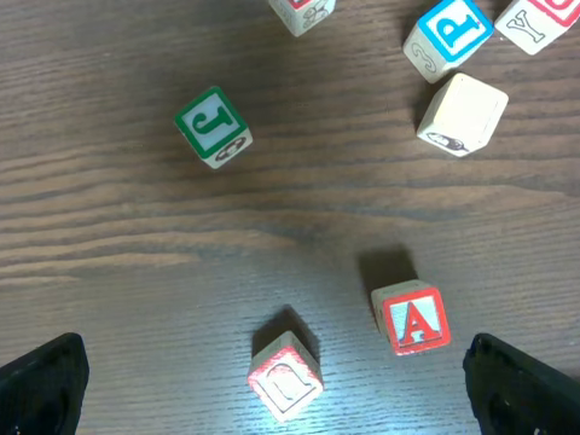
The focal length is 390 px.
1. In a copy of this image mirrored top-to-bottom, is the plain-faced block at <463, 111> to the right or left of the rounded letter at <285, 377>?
right
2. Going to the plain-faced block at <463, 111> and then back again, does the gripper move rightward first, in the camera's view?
yes
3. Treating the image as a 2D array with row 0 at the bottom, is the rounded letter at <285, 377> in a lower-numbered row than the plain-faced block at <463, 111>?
yes
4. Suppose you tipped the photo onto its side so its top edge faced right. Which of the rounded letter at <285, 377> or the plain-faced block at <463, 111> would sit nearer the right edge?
the plain-faced block
